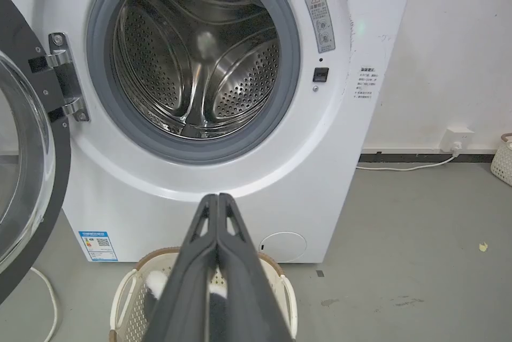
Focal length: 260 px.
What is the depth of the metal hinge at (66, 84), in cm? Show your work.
True span ≈ 14.0 cm
Edge pixels: (51, 33), (77, 120)
Span in pixels = sqrt((77 - 51)^2 + (120 - 33)^2) = 91 px
Distance from the camera = focal length * true span / span in pixels = 260 * 14.0 / 91 = 40.0 cm
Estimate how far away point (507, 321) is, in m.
0.56
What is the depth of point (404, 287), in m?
0.64
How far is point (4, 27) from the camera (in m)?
0.30
